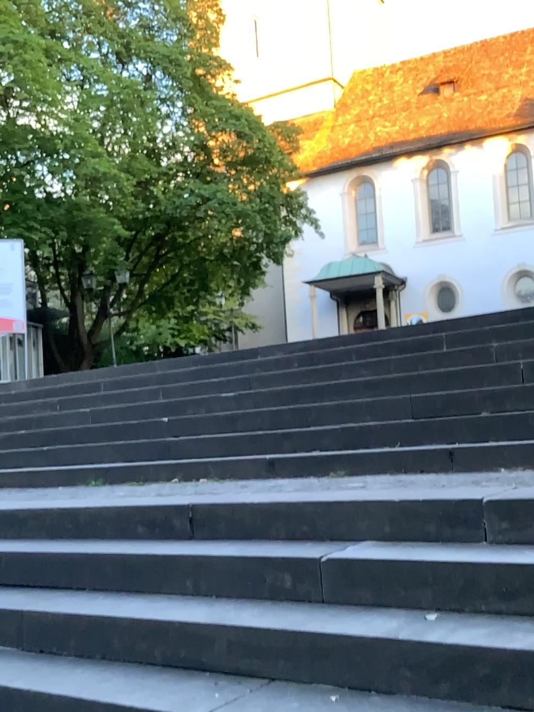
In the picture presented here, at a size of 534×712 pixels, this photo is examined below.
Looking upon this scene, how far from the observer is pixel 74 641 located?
2856mm

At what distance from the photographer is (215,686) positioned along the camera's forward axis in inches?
94.5

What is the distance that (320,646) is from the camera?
2.37 metres

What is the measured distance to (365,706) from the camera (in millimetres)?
2119

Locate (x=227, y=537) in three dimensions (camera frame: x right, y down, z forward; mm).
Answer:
(-150, 695, 3289)

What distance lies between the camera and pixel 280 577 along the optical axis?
9.29ft

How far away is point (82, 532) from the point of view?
3.78 metres

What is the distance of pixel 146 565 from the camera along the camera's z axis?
10.6 ft

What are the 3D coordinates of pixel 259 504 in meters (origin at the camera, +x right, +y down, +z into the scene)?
(-0.03, 0.58, 3.35)

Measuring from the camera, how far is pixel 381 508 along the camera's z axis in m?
3.09

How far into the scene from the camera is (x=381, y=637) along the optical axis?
2.29 metres
